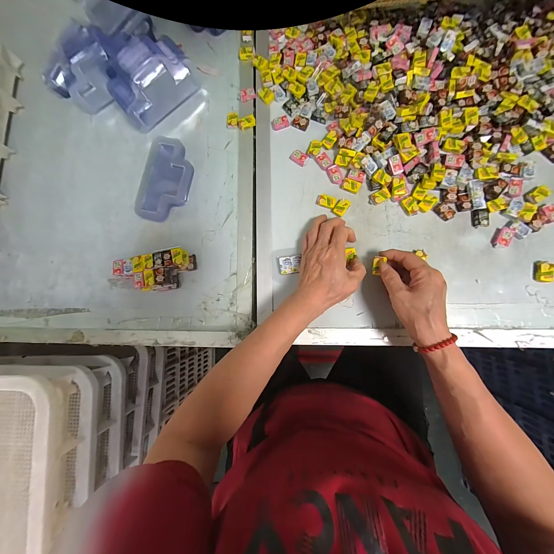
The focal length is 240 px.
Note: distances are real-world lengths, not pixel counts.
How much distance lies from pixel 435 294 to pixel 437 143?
0.768 feet

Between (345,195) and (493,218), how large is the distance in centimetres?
21.3

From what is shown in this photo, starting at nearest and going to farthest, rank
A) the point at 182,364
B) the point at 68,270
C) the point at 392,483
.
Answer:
1. the point at 392,483
2. the point at 68,270
3. the point at 182,364

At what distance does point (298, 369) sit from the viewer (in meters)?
0.518

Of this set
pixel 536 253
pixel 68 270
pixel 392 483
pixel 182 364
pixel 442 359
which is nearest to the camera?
pixel 392 483

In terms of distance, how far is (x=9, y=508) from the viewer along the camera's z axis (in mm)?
364

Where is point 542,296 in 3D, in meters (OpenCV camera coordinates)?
(0.369, 0.027, 0.328)

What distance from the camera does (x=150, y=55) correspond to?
0.366 meters

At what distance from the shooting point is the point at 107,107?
0.449 meters

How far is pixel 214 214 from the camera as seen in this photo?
15.66 inches

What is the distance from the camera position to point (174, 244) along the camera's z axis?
0.394 metres

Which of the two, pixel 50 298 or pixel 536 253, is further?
pixel 50 298

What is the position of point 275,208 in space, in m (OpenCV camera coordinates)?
(-0.002, -0.112, 0.386)

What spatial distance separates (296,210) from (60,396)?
46.4 cm

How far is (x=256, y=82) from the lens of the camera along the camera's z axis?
41.6 cm

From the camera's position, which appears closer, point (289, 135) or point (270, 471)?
point (270, 471)

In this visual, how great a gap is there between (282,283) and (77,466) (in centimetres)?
43.9

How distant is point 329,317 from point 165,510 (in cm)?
27.0

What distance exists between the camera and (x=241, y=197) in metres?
0.400

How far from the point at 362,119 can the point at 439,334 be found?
12.98 inches

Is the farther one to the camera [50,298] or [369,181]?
[50,298]

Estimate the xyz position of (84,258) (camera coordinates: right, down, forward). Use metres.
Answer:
(-0.346, -0.033, 0.424)

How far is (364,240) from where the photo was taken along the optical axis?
1.180 feet
